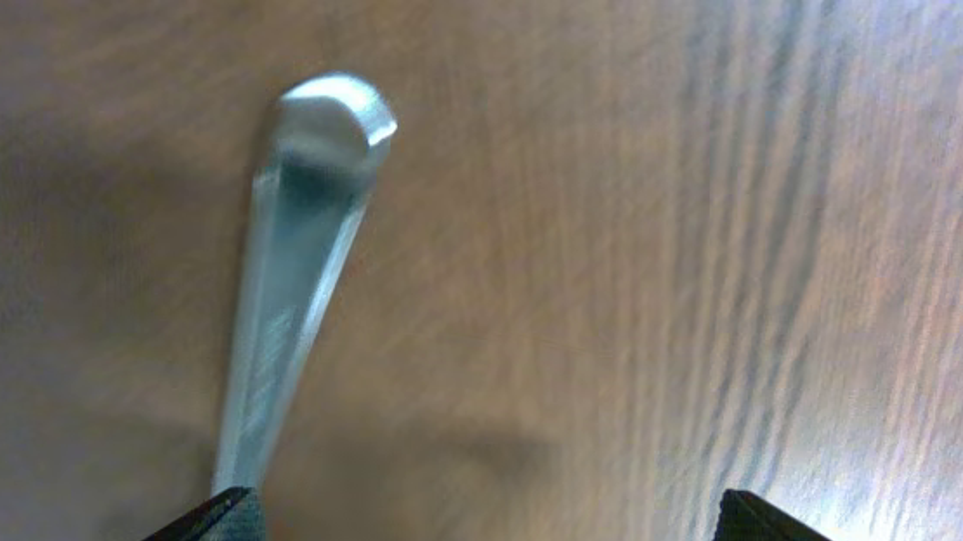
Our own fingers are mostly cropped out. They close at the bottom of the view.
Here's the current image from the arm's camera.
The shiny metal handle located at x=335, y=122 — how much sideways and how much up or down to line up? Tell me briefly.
About 2.7 cm to the left and 6.0 cm up.
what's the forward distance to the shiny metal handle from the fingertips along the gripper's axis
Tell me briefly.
Approx. 3.5 cm.
